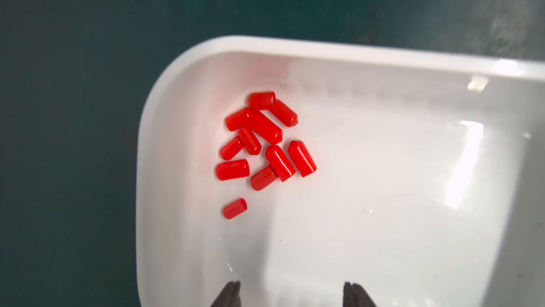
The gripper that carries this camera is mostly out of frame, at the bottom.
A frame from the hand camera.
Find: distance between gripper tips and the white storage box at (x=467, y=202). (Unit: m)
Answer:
0.130
